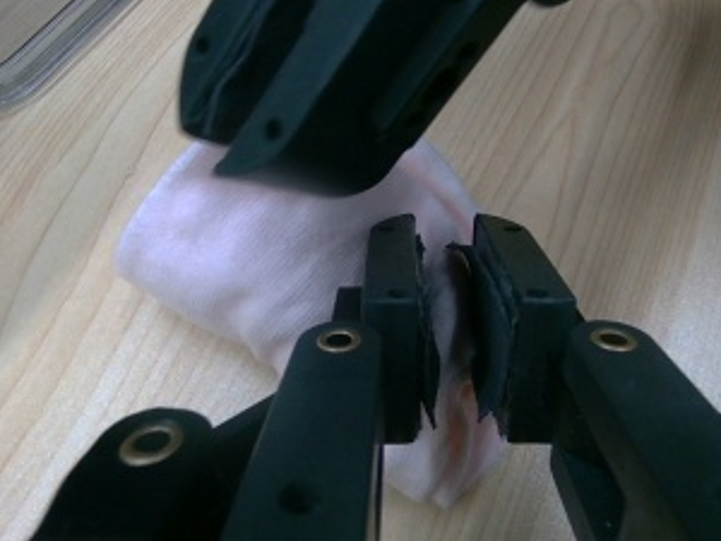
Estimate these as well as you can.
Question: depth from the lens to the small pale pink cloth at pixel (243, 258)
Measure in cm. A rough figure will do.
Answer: Somewhere near 10 cm.

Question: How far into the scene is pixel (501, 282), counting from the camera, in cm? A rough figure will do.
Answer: 8 cm or so.

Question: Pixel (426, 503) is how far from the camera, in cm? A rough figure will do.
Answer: I'd estimate 10 cm.

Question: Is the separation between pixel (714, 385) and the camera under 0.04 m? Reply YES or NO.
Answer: NO.

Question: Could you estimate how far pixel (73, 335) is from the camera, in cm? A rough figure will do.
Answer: That's 14 cm.

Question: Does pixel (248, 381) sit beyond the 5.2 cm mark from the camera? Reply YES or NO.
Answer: YES.

